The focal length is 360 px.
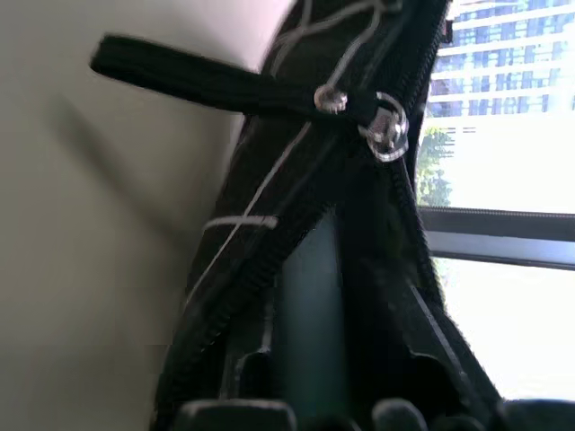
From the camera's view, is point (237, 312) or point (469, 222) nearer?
point (237, 312)

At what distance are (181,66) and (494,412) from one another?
89mm

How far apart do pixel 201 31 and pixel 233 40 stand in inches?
1.00

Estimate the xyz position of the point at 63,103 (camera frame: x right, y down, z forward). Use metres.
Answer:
(-0.071, -0.036, 0.113)

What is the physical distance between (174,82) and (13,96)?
0.059 m

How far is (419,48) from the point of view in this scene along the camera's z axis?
0.082 m

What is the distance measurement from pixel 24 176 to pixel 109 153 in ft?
0.089

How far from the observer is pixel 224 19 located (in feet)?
0.614

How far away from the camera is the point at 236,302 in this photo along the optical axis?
66 millimetres

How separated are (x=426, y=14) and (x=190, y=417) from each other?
9.8 centimetres

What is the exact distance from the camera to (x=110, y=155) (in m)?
0.125

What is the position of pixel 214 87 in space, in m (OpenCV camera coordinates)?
(-0.016, -0.029, 0.079)

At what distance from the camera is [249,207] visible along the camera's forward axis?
0.077 m

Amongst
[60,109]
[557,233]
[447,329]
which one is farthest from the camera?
[557,233]

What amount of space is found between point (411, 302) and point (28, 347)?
115 millimetres

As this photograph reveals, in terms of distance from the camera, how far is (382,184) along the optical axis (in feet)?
0.257

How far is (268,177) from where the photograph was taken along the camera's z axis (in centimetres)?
7.8

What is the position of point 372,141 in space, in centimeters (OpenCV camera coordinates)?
(1.9, -1.6, 7.5)

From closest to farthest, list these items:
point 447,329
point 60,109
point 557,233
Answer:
point 447,329
point 60,109
point 557,233

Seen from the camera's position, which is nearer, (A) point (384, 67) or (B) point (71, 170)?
(A) point (384, 67)

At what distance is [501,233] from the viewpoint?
83.8 cm

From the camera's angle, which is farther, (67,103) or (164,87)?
(67,103)

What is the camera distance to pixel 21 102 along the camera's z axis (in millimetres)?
104
